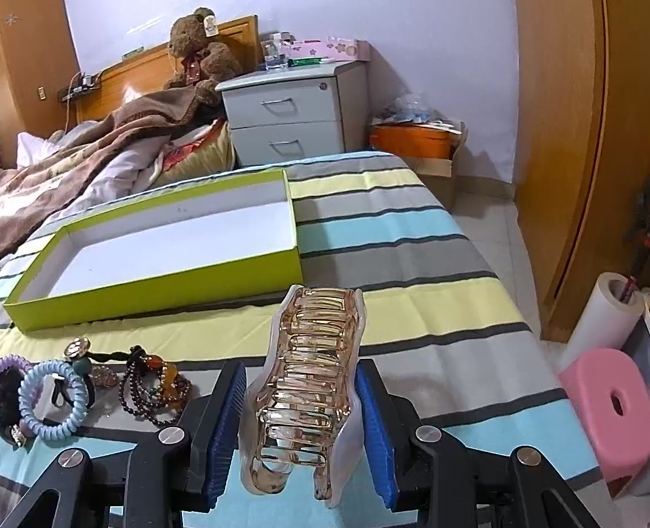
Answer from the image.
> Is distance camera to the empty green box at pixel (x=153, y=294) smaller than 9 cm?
No.
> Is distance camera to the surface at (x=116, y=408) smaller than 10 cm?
No.
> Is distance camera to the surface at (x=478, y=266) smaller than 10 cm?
No.
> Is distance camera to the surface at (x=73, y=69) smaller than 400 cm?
Yes.
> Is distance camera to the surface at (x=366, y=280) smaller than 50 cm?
Yes.
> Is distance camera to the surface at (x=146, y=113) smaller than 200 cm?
Yes.
